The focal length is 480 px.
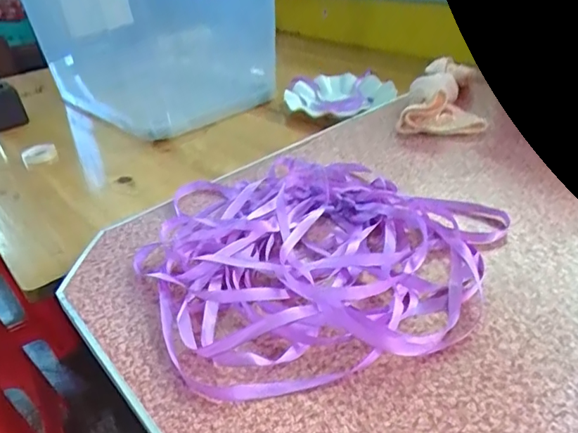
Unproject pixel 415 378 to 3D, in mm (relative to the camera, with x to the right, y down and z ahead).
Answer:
(83, 106, 313)

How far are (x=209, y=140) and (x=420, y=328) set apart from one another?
43.4cm

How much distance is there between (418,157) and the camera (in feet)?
1.845

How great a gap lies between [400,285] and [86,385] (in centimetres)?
117.3

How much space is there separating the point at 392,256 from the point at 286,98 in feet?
1.495

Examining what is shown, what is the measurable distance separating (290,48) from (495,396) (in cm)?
97.4

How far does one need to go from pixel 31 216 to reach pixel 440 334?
0.567m

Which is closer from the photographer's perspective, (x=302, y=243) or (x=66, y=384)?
(x=302, y=243)

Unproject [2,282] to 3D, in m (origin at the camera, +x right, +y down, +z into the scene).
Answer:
(-0.835, 0.192, 1.399)

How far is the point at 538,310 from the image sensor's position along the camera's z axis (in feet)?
1.157

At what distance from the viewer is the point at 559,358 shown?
1.038ft

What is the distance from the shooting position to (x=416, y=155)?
0.564 m

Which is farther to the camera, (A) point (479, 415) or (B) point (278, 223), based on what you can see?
(B) point (278, 223)

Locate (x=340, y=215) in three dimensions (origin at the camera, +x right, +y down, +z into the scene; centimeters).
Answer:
(5.0, -0.1, 46.7)

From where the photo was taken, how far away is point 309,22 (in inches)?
44.39

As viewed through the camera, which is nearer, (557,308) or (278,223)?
(557,308)

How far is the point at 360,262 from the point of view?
1.304 ft

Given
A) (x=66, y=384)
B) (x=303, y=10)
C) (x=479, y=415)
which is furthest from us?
(x=66, y=384)

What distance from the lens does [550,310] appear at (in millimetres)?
351

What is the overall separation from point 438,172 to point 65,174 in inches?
19.21

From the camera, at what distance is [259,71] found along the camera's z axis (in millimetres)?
1257

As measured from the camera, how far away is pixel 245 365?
331mm

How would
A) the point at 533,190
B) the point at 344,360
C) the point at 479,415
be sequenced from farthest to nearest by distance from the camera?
the point at 533,190, the point at 344,360, the point at 479,415
